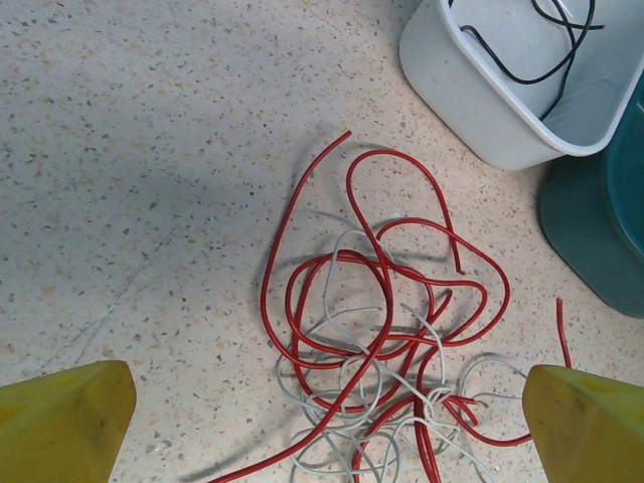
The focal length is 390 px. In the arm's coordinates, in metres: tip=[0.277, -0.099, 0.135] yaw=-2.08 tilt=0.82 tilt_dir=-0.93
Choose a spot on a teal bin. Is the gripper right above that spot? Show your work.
Teal bin: pixel (591, 206)
Going straight down, the gripper lands at: (233, 362)
Error right in the image: about 0.223 m
Error up in the image: about 0.101 m
Image right, in the arm's axes = (cos(yaw), sin(yaw)) = (cos(-2.08), sin(-2.08)) = (-0.487, -0.873)
Image up, in the arm's axes = (-sin(yaw), cos(yaw)) = (0.873, -0.487)
Move = error right * image right + error up * image up = 0.223 * (-0.487, -0.873) + 0.101 * (0.873, -0.487) = (-0.020, -0.244) m
Target = tip + move = (0.277, -0.099) + (-0.020, -0.244) = (0.257, -0.343) m
Distance to move = sqrt((-0.020)^2 + (-0.244)^2) = 0.245 m
Lined up (within 0.02 m)? 0.245 >= 0.02, so no
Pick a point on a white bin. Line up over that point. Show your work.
White bin: pixel (490, 111)
Going straight down, the gripper lands at: (233, 362)
Error right in the image: about 0.145 m
Error up in the image: about 0.155 m
Image right, in the arm's axes = (cos(yaw), sin(yaw)) = (cos(-2.08), sin(-2.08)) = (-0.487, -0.873)
Image up, in the arm's axes = (-sin(yaw), cos(yaw)) = (0.873, -0.487)
Move = error right * image right + error up * image up = 0.145 * (-0.487, -0.873) + 0.155 * (0.873, -0.487) = (0.065, -0.202) m
Target = tip + move = (0.277, -0.099) + (0.065, -0.202) = (0.342, -0.301) m
Distance to move = sqrt(0.065^2 + (-0.202)^2) = 0.212 m
Lined up before the move (within 0.02 m)? 0.212 >= 0.02, so no
